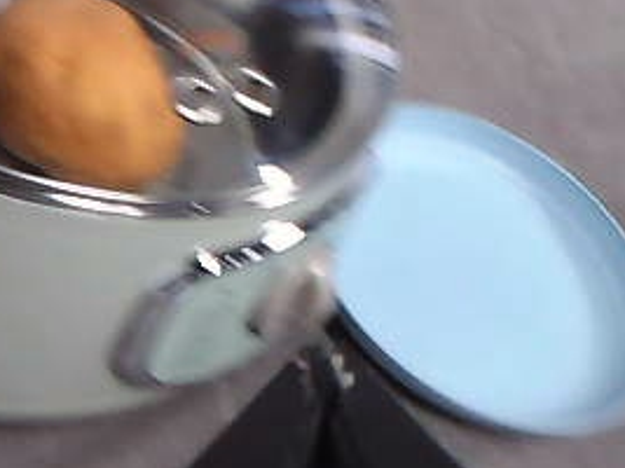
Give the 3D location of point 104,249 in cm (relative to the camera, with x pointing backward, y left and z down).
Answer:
(-30.5, 5.9, 0.4)

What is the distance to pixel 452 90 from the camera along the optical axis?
2.129 ft

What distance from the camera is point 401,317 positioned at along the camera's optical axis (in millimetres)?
499

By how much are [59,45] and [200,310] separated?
0.361ft

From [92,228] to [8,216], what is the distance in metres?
0.023

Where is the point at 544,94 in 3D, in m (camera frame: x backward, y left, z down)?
(-0.686, -0.151, -0.091)

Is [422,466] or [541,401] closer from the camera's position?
[422,466]

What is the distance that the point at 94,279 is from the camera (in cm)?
31.4

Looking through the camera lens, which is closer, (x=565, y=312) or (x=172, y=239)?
(x=172, y=239)

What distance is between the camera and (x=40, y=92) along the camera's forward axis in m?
0.369

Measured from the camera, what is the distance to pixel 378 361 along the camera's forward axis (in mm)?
474

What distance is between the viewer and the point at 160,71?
0.395 metres

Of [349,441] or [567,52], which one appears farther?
[567,52]

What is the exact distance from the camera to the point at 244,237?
327 mm

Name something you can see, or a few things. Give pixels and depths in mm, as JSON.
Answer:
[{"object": "smooth orange-brown potato", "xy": [80, 83], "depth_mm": 368}]

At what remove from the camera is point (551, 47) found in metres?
0.731

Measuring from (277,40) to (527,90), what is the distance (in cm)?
29.0

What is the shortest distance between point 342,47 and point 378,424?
1.053ft
